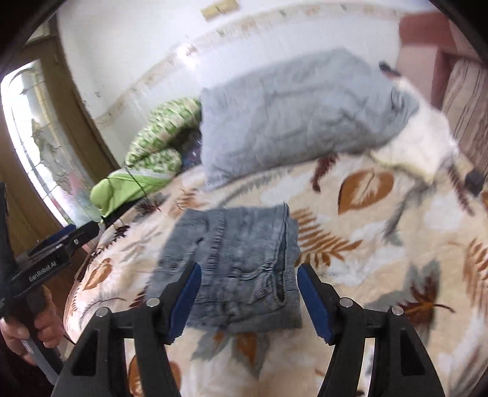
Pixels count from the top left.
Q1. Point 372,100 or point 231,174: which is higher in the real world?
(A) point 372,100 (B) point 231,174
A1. (A)

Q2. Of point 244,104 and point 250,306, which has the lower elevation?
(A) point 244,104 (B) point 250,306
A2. (B)

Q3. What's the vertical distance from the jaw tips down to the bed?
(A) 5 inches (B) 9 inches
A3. (A)

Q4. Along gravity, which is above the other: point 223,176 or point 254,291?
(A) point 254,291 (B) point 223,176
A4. (A)

